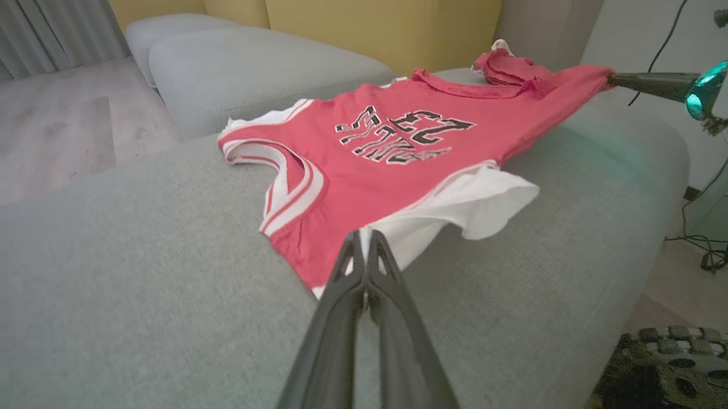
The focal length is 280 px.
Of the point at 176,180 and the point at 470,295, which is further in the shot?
the point at 176,180

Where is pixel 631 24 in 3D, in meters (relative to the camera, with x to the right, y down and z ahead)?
(0.707, -0.511, 0.680)

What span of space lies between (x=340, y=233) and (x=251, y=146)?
0.161m

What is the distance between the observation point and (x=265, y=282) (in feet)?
0.632

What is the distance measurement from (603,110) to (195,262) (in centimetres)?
62.9

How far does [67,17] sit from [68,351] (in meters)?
3.469

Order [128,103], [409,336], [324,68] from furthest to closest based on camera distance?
[128,103]
[324,68]
[409,336]

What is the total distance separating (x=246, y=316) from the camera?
174 mm

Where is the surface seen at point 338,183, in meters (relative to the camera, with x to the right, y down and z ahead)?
(-0.025, -0.032, 0.268)

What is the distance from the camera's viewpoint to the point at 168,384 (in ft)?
0.477

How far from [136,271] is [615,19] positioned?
1.140 meters

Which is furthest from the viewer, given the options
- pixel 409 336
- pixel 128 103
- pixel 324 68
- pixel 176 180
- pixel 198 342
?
pixel 128 103

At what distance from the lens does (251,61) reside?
0.734m

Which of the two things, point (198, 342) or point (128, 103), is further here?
point (128, 103)

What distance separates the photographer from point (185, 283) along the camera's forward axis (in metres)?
0.192

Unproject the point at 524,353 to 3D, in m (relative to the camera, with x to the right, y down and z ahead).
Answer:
(0.099, 0.084, 0.167)

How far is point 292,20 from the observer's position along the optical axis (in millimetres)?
1192

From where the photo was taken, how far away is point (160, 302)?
18.0cm

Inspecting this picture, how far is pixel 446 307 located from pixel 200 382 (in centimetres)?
15.3

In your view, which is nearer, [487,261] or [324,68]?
[487,261]

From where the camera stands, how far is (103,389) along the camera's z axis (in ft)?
0.464

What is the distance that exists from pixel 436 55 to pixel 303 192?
0.710 m

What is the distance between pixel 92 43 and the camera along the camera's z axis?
7.494 ft
